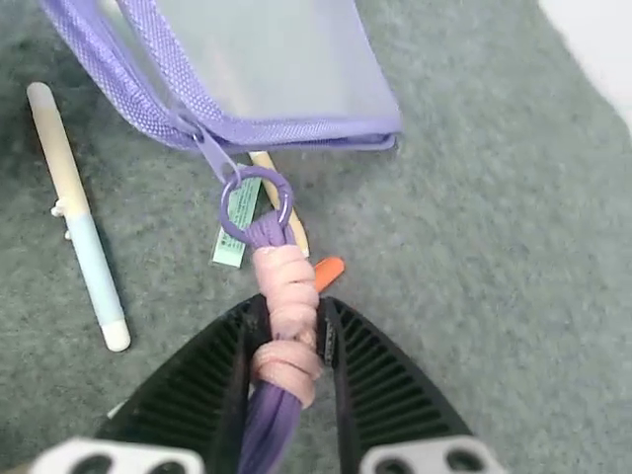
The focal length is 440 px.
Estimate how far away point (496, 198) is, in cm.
35.7
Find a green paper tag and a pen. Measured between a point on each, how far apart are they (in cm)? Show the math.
Green paper tag: pixel (230, 251), depth ≈ 24.6 cm
Pen: pixel (80, 218), depth ≈ 22.4 cm
Difference in the image plane ≈ 7.2 cm
Depth difference = 24.6 - 22.4 = 2.2 cm
Straight-line distance = sqrt(difference in the image plane^2 + depth difference^2) = sqrt(7.2^2 + 2.2^2) = 7.5 cm
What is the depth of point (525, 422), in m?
0.328
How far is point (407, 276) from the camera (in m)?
0.309
